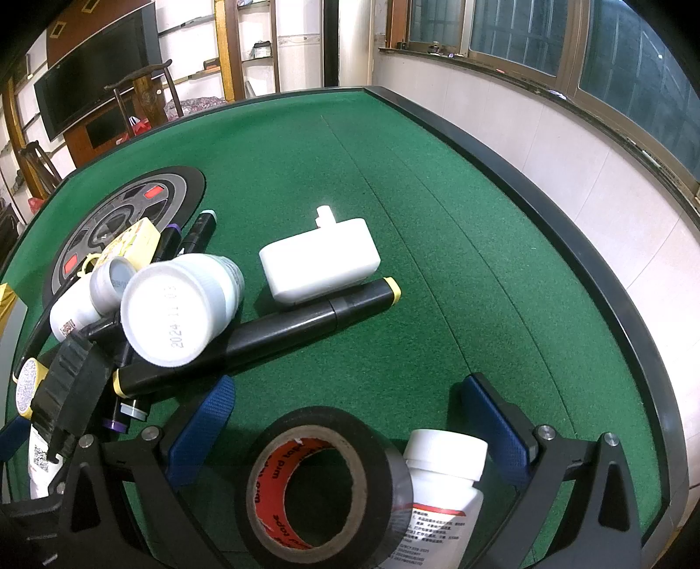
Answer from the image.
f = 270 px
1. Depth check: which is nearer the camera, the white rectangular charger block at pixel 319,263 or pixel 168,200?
The white rectangular charger block at pixel 319,263
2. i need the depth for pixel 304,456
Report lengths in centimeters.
Around 9.0 centimeters
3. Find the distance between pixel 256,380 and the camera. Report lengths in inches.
Around 4.4 inches
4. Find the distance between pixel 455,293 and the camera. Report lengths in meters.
Around 0.142 meters
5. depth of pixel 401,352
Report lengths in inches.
Around 4.8 inches
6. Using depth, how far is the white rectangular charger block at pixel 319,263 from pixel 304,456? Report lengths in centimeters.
Around 8.0 centimeters
